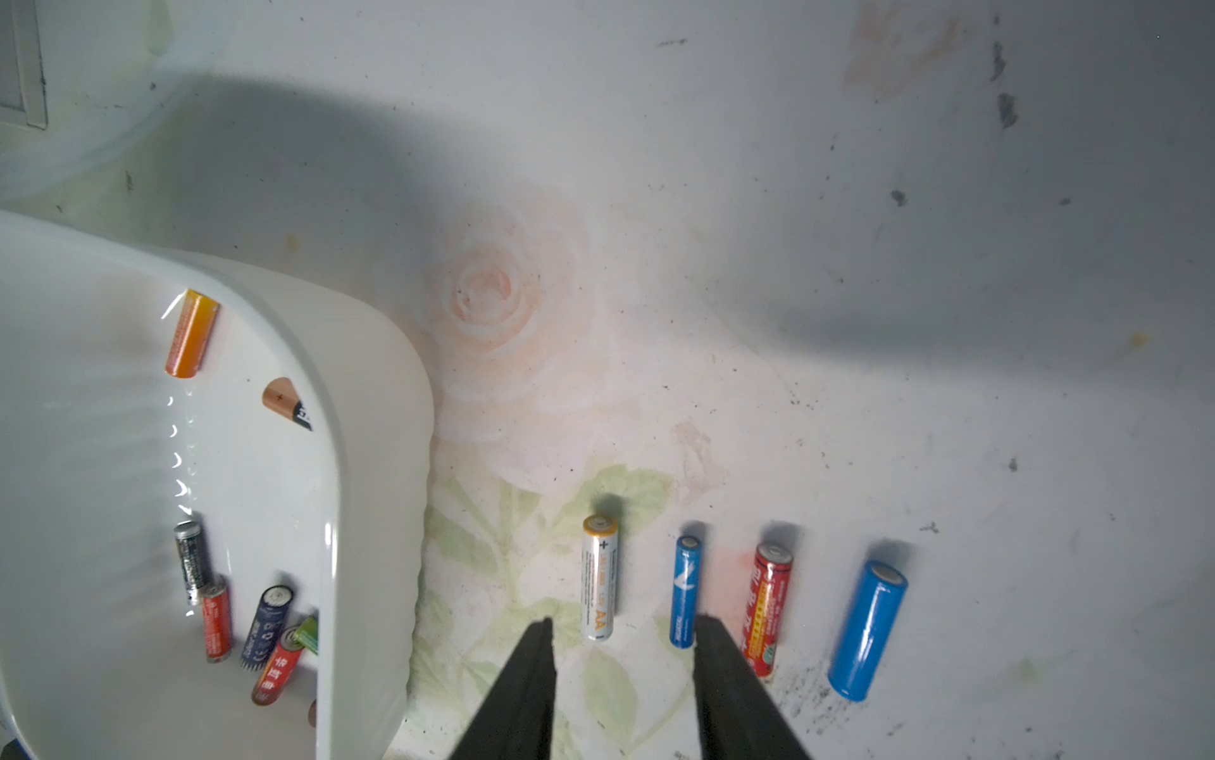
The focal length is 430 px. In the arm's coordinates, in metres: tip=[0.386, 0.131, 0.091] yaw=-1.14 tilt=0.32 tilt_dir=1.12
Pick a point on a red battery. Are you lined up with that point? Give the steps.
Red battery: at (774, 558)
Going straight down, the gripper lands at: (654, 481)
Gap right in the picture ≈ 0.045 m
Gap up in the picture ≈ -0.021 m
Picture right, in the arm's axes = (cos(yaw), sin(yaw)) = (cos(-1.14), sin(-1.14)) = (0.418, -0.909)
Picture up, in the arm's axes = (-sin(yaw), cos(yaw)) = (0.909, 0.418)
Move = gap right × picture right + gap up × picture up = 0.045 × (0.418, -0.909) + (-0.021) × (0.909, 0.418) = (0.000, -0.050) m
New position = tip + move = (0.386, 0.131) + (0.000, -0.050) = (0.386, 0.081) m
Distance to move = √(0.000² + (-0.050)²) = 0.050 m
Lined up (within 0.02 m)? 0.050 ≥ 0.02, so no
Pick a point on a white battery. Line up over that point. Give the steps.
White battery: at (601, 539)
Going straight down, the gripper lands at: (654, 481)
Gap right in the picture ≈ -0.019 m
Gap up in the picture ≈ -0.021 m
Picture right, in the arm's axes = (cos(yaw), sin(yaw)) = (cos(-1.14), sin(-1.14)) = (0.418, -0.909)
Picture up, in the arm's axes = (-sin(yaw), cos(yaw)) = (0.909, 0.418)
Move = gap right × picture right + gap up × picture up = -0.019 × (0.418, -0.909) + (-0.021) × (0.909, 0.418) = (-0.027, 0.008) m
New position = tip + move = (0.386, 0.131) + (-0.027, 0.008) = (0.359, 0.139) m
Distance to move = √((-0.027)² + 0.008²) = 0.028 m
Lined up before the move (within 0.02 m)? 0.028 ≥ 0.02, so no
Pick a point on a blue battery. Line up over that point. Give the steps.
Blue battery: at (883, 584)
Going straight down, the gripper lands at: (654, 481)
Gap right in the picture ≈ 0.082 m
Gap up in the picture ≈ -0.025 m
Picture right, in the arm's axes = (cos(yaw), sin(yaw)) = (cos(-1.14), sin(-1.14)) = (0.418, -0.909)
Picture up, in the arm's axes = (-sin(yaw), cos(yaw)) = (0.909, 0.418)
Move = gap right × picture right + gap up × picture up = 0.082 × (0.418, -0.909) + (-0.025) × (0.909, 0.418) = (0.012, -0.085) m
New position = tip + move = (0.386, 0.131) + (0.012, -0.085) = (0.398, 0.046) m
Distance to move = √(0.012² + (-0.085)²) = 0.086 m
Lined up before the move (within 0.02 m)? 0.086 ≥ 0.02, so no
